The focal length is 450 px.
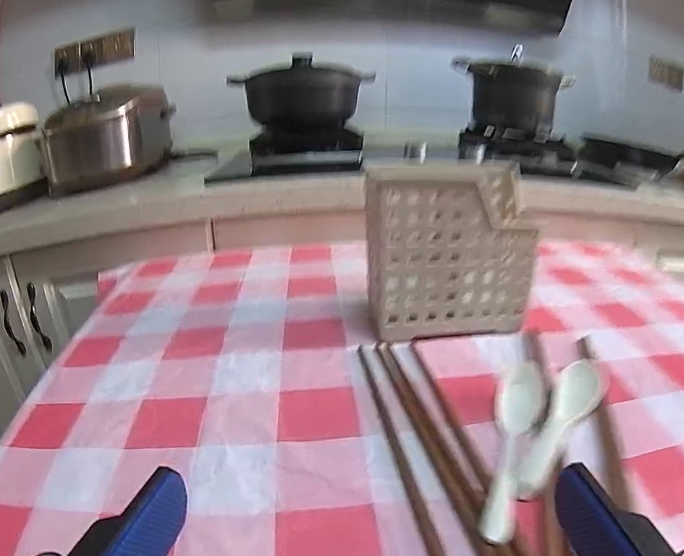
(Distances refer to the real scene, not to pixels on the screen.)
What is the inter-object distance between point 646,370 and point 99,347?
0.54 meters

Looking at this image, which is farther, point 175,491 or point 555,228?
point 555,228

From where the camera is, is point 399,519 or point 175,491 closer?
point 175,491

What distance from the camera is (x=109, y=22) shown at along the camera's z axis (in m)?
0.99

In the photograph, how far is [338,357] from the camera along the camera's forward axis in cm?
37.5

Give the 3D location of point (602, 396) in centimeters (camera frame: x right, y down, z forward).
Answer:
(20.7, 8.8, 30.3)

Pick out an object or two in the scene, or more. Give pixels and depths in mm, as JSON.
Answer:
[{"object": "red-and-white checked plastic cloth", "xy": [244, 413], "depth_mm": 310}, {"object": "white perforated plastic utensil basket", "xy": [450, 256], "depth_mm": 371}, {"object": "brown wooden chopsticks", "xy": [433, 545], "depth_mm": 196}]

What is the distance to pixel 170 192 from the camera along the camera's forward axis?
0.66 m

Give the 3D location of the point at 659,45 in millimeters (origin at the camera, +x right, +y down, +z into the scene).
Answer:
(1053, -866, 1103)

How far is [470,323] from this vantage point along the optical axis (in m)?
0.39

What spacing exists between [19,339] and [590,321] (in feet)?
3.00

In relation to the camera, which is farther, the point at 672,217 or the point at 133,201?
the point at 672,217

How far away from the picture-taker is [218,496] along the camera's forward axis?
235 millimetres

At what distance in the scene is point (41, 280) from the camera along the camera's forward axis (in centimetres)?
65.1

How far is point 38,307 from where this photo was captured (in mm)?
666

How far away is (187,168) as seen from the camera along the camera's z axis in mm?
924

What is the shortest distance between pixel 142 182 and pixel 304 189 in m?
0.41

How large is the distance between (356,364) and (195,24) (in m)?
1.10
